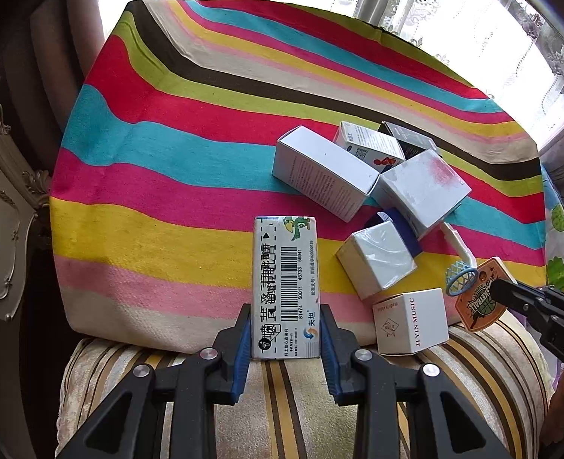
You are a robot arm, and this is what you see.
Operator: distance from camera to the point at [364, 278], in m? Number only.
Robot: 0.15
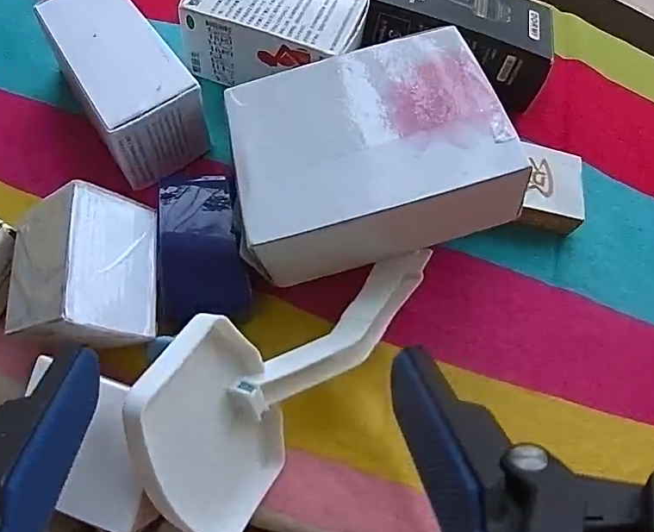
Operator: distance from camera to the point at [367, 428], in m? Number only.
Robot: 0.17
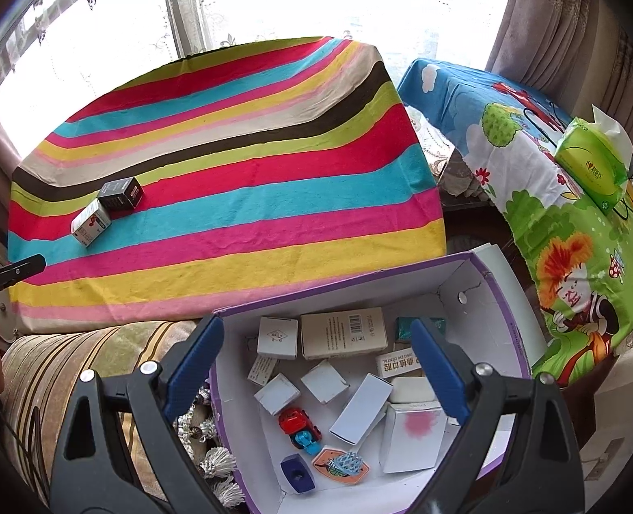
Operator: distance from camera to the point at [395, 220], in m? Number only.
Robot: 0.29
